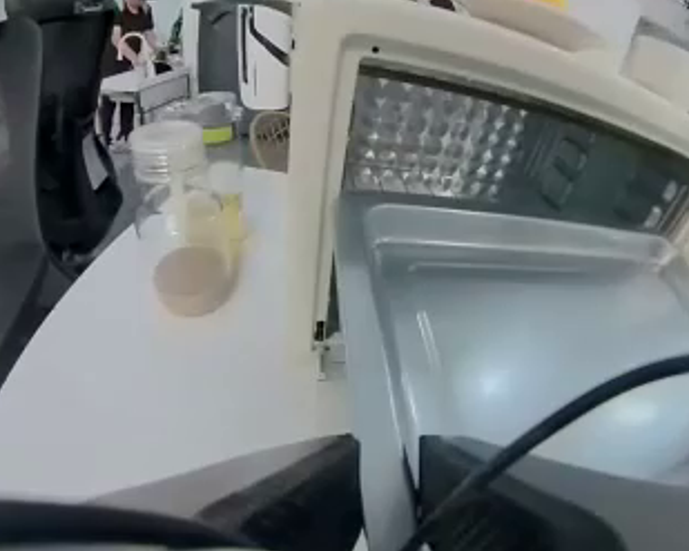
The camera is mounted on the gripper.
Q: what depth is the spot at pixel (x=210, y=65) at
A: 220.9cm
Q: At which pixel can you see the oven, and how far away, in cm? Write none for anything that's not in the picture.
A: (x=335, y=119), 15.3cm
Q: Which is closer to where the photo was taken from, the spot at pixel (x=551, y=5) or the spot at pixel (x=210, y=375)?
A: the spot at pixel (x=551, y=5)
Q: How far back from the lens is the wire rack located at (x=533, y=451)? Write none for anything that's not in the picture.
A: none
